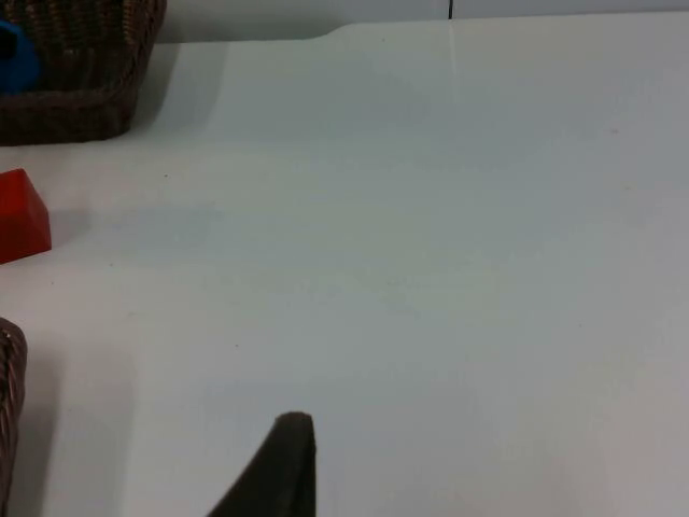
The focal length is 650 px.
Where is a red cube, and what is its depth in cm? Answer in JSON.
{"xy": [18, 214], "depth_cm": 50.0}
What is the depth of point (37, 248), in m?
0.531
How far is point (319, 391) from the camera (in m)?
0.440
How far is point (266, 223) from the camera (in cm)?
54.3
